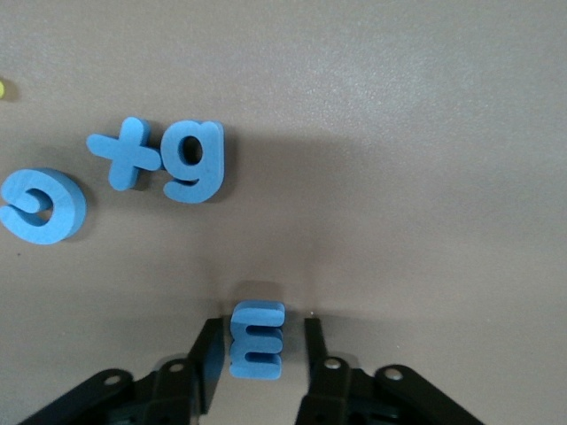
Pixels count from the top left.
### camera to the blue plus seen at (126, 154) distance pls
0.135 m

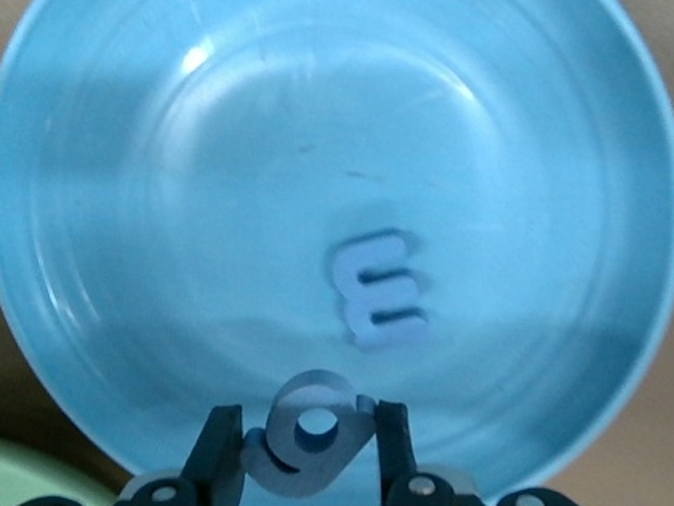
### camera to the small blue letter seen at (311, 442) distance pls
0.154 m

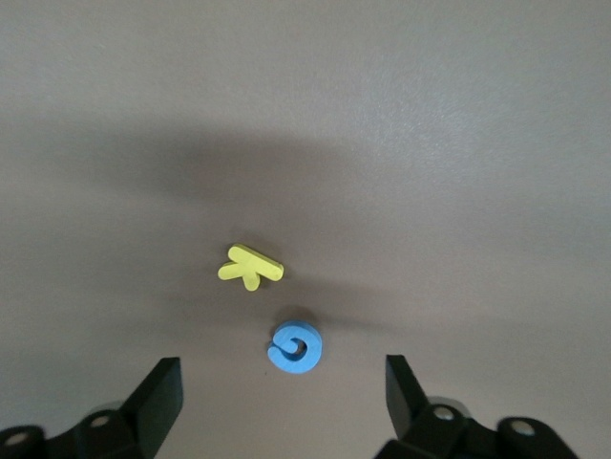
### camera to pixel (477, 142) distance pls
0.197 m

